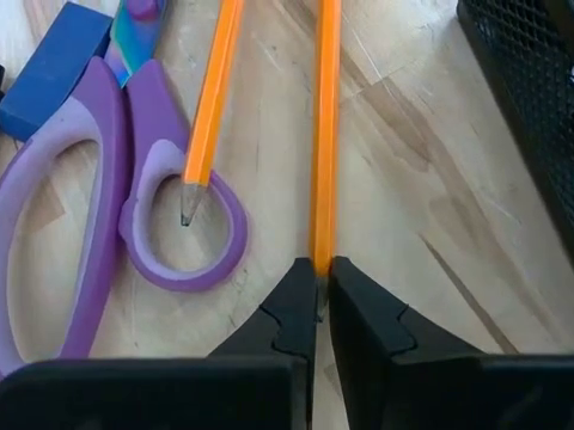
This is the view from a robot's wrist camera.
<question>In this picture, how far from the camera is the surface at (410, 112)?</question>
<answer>4.5 inches.</answer>
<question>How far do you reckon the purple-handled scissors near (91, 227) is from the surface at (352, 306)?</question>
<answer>2.9 inches.</answer>
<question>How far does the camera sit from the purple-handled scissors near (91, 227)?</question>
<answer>4.1 inches.</answer>
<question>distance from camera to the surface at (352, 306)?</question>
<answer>3.0 inches.</answer>
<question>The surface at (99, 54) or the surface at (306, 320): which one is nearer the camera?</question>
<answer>The surface at (306, 320).</answer>
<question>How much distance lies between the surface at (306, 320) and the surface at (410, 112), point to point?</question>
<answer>2.9 inches.</answer>
